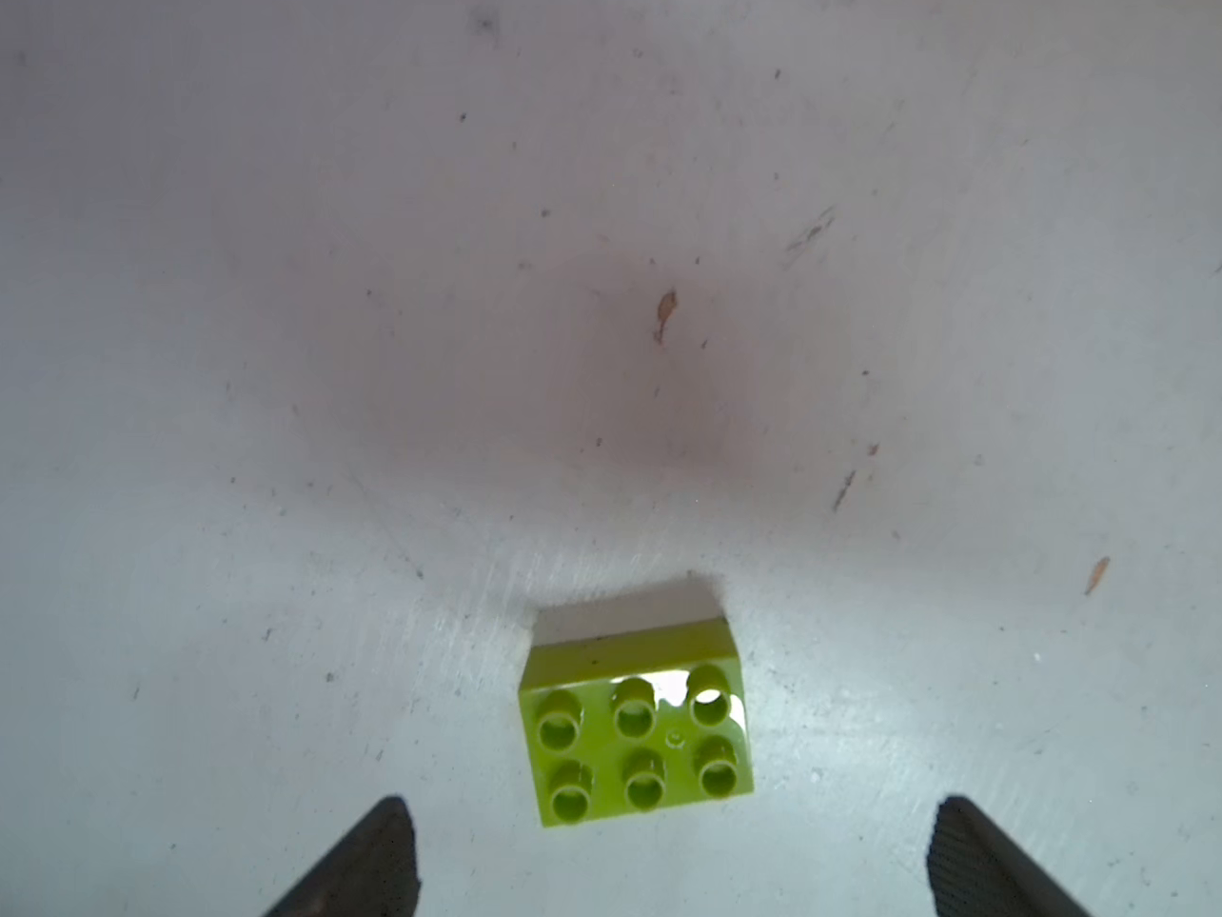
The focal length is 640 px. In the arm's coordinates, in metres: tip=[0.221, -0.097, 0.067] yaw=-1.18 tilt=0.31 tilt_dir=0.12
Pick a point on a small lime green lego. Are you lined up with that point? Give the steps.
Small lime green lego: at (636, 745)
Going straight down, the gripper lands at: (649, 698)
Gap right in the image ≈ -0.003 m
Gap up in the image ≈ -0.012 m
Image right, in the arm's axes = (cos(yaw), sin(yaw)) = (cos(-1.18), sin(-1.18)) = (0.381, -0.925)
Image up, in the arm's axes = (-sin(yaw), cos(yaw)) = (0.925, 0.381)
Move = gap right × image right + gap up × image up = -0.003 × (0.381, -0.925) + (-0.012) × (0.925, 0.381) = (-0.012, -0.002) m
New position = tip + move = (0.221, -0.097) + (-0.012, -0.002) = (0.209, -0.099) m
Distance to move = √((-0.012)² + (-0.002)²) = 0.012 m
Lined up (within 0.02 m)? 0.012 < 0.02, so yes
